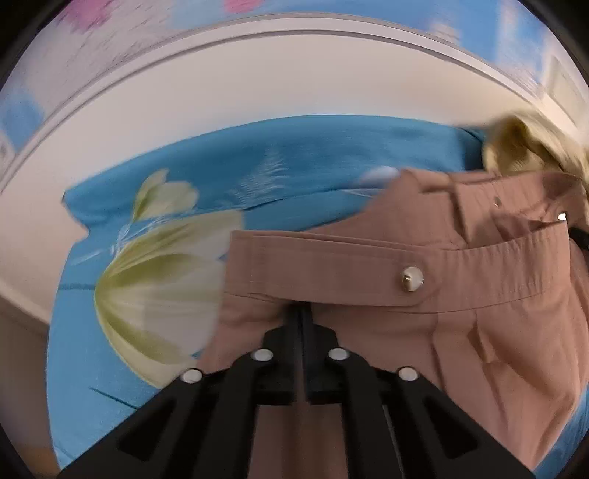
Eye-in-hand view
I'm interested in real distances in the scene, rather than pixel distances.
Operator: Can you estimate how far point column 176, row 240 is from point column 189, row 292? A rough figure will do. Say it as you would aloud.
Robot: fifty-one millimetres
Operator: Guess how far the dusty-pink cotton trousers @ column 405, row 294 is from the lens. A rough figure will do. Say it as you would aloud.
Robot: one hundred twenty-two millimetres
Operator: Hey, which is nearer the camera, point column 128, row 340 or point column 153, row 146?
Robot: point column 128, row 340
